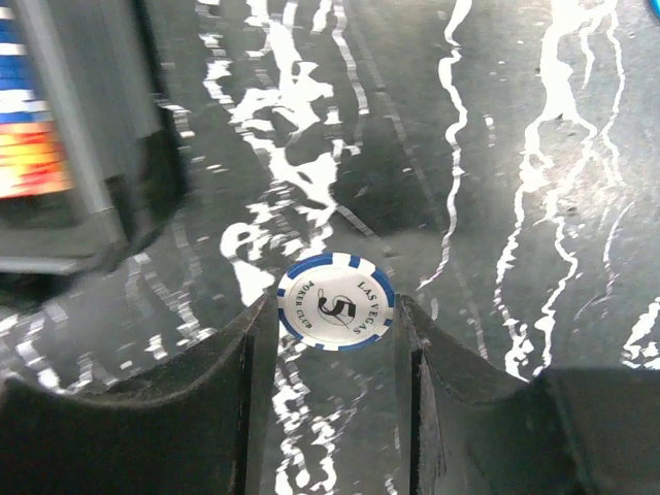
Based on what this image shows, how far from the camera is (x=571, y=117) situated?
15.8 cm

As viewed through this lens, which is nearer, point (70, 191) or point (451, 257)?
point (70, 191)

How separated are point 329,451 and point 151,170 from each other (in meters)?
0.19

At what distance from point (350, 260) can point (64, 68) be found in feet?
0.36

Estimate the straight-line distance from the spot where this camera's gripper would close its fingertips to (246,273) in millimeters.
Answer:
90

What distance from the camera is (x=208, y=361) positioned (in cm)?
8.9

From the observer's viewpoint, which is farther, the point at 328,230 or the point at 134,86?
the point at 328,230

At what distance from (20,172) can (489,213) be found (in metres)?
0.17

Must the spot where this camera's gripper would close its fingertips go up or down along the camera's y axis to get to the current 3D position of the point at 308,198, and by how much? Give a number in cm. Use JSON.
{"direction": "up", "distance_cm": 4.1}

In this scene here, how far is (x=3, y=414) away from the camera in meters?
0.03

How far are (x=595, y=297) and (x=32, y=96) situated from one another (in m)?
0.23

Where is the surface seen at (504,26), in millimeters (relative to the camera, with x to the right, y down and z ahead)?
(61, -77, 151)

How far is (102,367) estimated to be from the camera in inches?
11.46

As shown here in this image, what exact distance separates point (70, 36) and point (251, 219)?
0.10m

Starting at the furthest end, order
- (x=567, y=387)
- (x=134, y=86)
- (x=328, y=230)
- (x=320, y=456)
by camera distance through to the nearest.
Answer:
(x=320, y=456) → (x=328, y=230) → (x=134, y=86) → (x=567, y=387)

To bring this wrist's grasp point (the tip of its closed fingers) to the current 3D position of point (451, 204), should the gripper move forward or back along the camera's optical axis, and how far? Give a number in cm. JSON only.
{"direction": "forward", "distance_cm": 3.5}

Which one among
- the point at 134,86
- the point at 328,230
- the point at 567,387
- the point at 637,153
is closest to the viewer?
the point at 567,387

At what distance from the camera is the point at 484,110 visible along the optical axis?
0.17 metres

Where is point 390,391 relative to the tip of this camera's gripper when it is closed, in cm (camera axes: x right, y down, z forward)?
(0.9, 0.8, -6.6)

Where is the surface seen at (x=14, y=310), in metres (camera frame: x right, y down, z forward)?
(-0.177, 0.036, 0.261)

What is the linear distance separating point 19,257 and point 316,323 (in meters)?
0.13

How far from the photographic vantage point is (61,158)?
162mm

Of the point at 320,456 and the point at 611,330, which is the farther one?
the point at 320,456

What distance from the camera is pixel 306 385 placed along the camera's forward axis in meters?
0.25

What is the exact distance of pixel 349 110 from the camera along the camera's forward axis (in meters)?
0.18

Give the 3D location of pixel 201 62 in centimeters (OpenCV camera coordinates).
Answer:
(-5.2, -7.5, 18.6)

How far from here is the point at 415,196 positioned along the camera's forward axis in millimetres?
187
